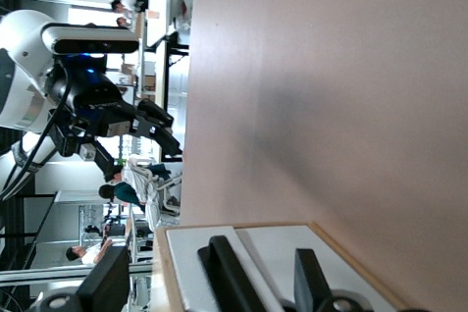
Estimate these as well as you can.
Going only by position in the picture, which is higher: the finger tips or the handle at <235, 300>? the finger tips
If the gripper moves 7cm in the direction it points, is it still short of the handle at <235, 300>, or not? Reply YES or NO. YES
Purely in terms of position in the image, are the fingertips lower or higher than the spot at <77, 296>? higher
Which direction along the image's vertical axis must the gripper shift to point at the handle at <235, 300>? down
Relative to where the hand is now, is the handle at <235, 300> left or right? right
